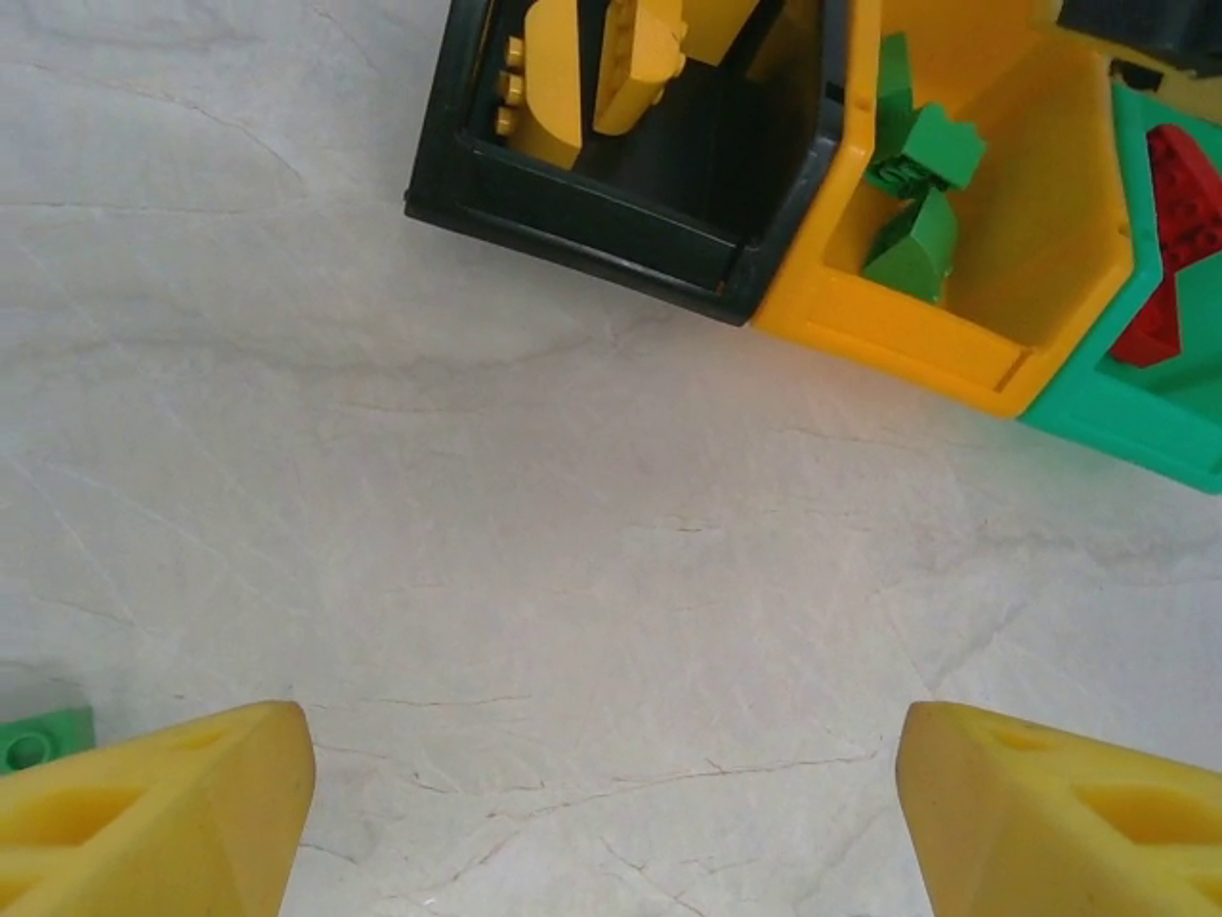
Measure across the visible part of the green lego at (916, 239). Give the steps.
Actual span ≈ 2.8 cm
Edge pixels: (885, 227), (951, 253)
Apparent span = √((951 − 885)² + (253 − 227)²) = 71 px
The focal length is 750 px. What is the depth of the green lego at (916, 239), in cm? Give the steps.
Depth = focal length × actual span ÷ apparent span = 750 × 2.8 ÷ 71 = 29.6 cm
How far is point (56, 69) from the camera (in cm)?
23.1
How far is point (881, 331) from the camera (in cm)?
26.7
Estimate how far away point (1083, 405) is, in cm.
29.2
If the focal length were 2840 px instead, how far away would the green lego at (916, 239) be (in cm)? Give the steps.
Depth = focal length × actual span ÷ apparent span = 2840 × 2.8 ÷ 71 = 112.0 cm
